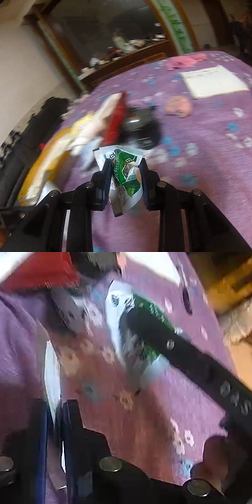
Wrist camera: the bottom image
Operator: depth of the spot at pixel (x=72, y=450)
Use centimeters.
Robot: Approx. 9.2 centimeters.
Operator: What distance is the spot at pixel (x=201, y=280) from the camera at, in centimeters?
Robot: Approx. 228.3 centimeters.
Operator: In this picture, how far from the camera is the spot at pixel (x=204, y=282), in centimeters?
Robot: Approx. 226.6 centimeters.
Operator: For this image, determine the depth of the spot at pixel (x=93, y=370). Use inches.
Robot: Approx. 10.8 inches.
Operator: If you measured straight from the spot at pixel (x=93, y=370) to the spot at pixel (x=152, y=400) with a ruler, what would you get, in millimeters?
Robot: Approx. 85 millimeters.
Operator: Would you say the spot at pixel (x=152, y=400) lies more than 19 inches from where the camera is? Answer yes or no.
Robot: No.
